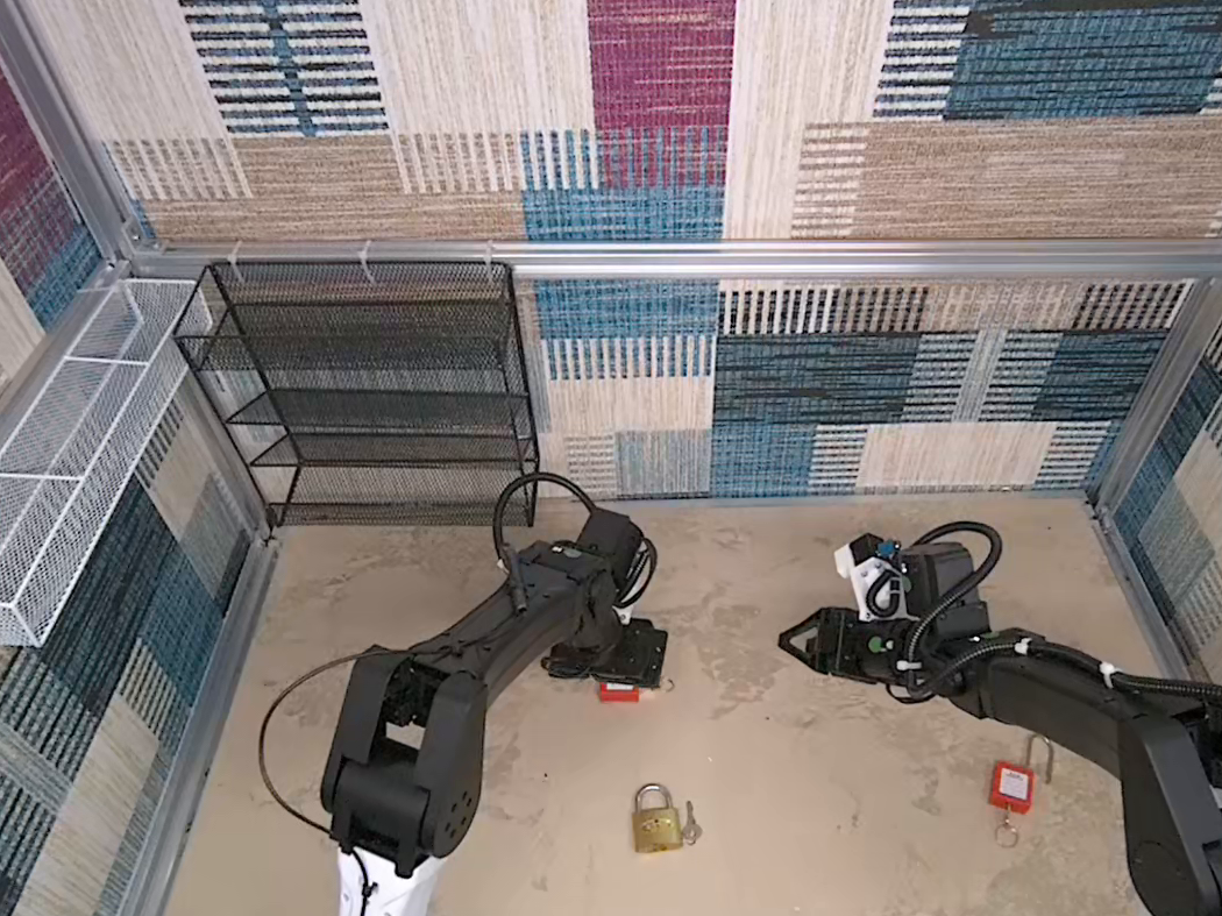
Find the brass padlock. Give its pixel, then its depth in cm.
(655, 830), 91.4 cm
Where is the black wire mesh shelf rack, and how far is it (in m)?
(354, 392), 1.127 m
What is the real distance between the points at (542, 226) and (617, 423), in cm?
28.9
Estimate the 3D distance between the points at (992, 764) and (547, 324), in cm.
72.4
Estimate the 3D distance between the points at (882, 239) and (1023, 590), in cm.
47.9
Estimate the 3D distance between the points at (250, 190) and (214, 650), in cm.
55.8
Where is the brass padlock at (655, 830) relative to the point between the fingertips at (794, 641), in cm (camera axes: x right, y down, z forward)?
-15.1, 19.2, -4.7
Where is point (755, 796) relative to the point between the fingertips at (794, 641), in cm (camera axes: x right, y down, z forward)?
-4.4, 16.4, -1.7
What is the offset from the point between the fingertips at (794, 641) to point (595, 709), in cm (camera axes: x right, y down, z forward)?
-22.1, 8.3, 6.7
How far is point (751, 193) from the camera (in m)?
0.944
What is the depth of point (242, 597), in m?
1.194
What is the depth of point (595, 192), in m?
0.933
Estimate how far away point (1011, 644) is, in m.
0.712
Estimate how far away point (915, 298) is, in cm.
105.9
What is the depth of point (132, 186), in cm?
91.1
